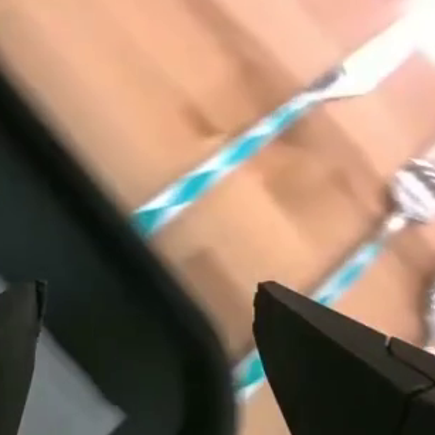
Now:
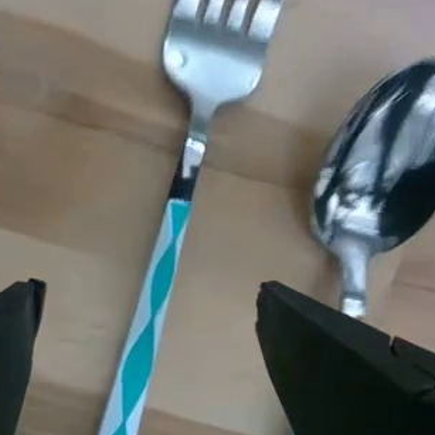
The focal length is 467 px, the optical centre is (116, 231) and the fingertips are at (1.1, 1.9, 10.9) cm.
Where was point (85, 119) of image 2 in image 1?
[340, 187]
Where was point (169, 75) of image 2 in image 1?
[389, 189]
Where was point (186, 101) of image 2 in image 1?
[391, 204]
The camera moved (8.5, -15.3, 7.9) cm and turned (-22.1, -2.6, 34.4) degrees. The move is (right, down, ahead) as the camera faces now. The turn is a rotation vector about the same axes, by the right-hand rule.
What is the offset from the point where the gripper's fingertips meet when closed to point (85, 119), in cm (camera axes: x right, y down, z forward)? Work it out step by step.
Same point in image 1: (340, 187)
Lens distortion: small
Corrected for the turn = (340, 187) rotated by (22.1, 2.6, -34.4) degrees = (272, -165)
Shift in y = -165 - 119 = -284 px
Pixels from centre = -165 - 231 = -396 px
Depth = (focal length * move down - pixels from centre * move ahead) / shift = (467 * (-15.3) - (-396) * 7.9) / (-284) = (-7145.1 - (-3128.4)) / (-284) = -4016.7 / (-284) = 14.1 cm
Right of the camera = (x - centre x) * depth / focal length = (85 - 116) * 14.1 / 467 = -0.9 cm
Down from the camera = (y - centre y) * depth / focal length = (119 - 231) * 14.1 / 467 = -3.4 cm
From the fingertips = (right, down, depth) - fingertips = (-0.9, -3.4, 14.1) - (1.1, 1.9, 10.9) = (-2.0, -5.3, 3.2) cm
Would the fingertips close on that exact spot? no
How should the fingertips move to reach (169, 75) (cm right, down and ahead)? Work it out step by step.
Same point in image 1: (389, 189)
Lens distortion: small
Corrected for the turn = (389, 189) rotated by (22.1, 2.6, -34.4) degrees = (326, -203)
Shift in y = -203 - 75 = -278 px
Pixels from centre = -203 - 231 = -434 px
Depth = (focal length * move down - pixels from centre * move ahead) / shift = (467 * (-15.3) - (-434) * 7.9) / (-278) = (-7145.1 - (-3428.6)) / (-278) = -3716.5 / (-278) = 13.4 cm
Right of the camera = (x - centre x) * depth / focal length = (169 - 116) * 13.4 / 467 = 1.5 cm
Down from the camera = (y - centre y) * depth / focal length = (75 - 231) * 13.4 / 467 = -4.5 cm
From the fingertips = (right, down, depth) - fingertips = (1.5, -4.5, 13.4) - (1.1, 1.9, 10.9) = (0.4, -6.4, 2.5) cm
Would the fingertips close on that exact spot? no
